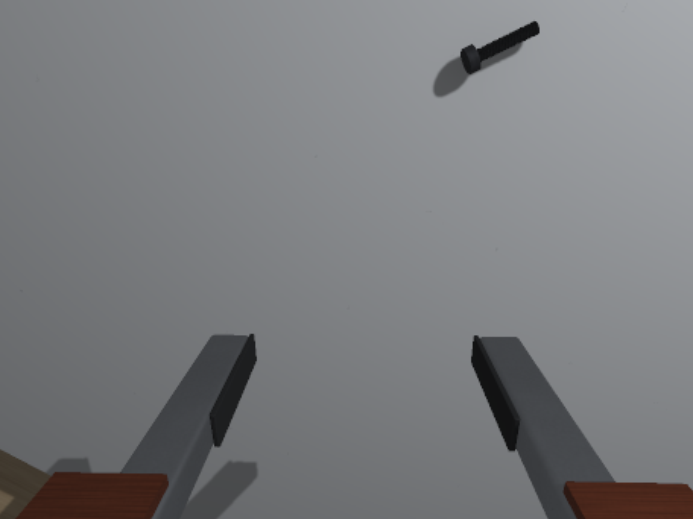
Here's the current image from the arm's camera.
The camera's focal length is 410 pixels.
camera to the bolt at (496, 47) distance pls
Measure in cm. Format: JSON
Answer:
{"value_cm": 17.8}
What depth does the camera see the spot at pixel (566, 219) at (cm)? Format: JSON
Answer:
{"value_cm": 21.3}
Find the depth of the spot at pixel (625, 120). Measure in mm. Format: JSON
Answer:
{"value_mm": 195}
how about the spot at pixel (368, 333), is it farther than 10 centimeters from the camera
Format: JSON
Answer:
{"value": true}
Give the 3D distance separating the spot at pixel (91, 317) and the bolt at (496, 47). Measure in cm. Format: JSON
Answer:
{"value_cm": 26.0}
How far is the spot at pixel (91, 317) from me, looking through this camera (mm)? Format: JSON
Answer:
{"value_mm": 245}
